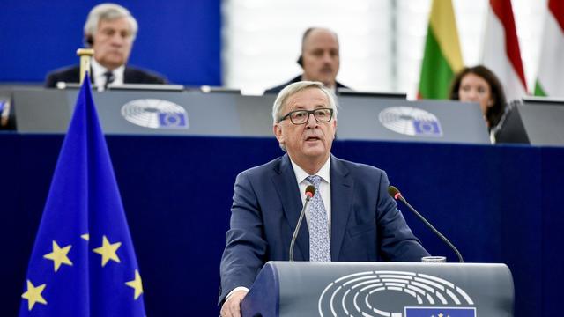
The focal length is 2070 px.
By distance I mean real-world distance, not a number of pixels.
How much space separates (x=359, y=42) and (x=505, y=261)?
993cm

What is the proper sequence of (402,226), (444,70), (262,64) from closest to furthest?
1. (402,226)
2. (444,70)
3. (262,64)

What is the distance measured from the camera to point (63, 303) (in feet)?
25.5

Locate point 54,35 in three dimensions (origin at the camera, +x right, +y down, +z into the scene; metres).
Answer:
(-1.90, -1.02, 17.27)

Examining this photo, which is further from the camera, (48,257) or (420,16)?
(420,16)

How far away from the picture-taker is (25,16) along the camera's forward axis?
17.2 metres

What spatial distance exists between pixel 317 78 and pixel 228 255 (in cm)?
488

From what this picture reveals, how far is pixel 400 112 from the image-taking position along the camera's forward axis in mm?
10297

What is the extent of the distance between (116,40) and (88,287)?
163 inches

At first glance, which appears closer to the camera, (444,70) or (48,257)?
(48,257)

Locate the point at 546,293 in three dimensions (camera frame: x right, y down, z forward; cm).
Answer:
(122, 62, 953)

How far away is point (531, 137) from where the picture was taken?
398 inches

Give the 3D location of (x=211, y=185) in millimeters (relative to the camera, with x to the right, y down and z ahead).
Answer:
(-314, 121, 9305)

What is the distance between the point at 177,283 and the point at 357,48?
33.7 ft

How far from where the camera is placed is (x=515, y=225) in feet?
31.5

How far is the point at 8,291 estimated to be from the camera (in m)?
8.93

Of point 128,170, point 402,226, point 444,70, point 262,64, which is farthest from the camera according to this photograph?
point 262,64

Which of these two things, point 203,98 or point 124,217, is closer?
point 124,217

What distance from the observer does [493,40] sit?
14.1 meters

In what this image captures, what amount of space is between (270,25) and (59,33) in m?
2.47

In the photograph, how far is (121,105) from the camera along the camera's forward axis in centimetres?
971

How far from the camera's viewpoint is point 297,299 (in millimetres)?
5402

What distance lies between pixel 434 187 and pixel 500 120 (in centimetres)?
187
